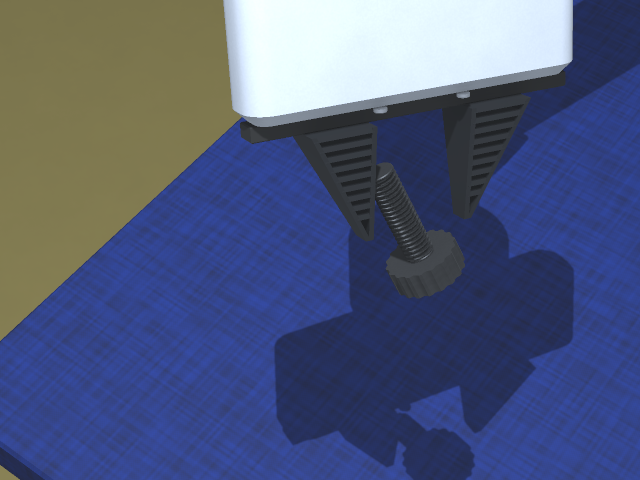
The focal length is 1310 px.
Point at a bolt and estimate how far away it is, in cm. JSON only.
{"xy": [417, 248], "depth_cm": 49.2}
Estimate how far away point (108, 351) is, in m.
0.693
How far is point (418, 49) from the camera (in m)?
0.458
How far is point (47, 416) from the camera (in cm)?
66.8
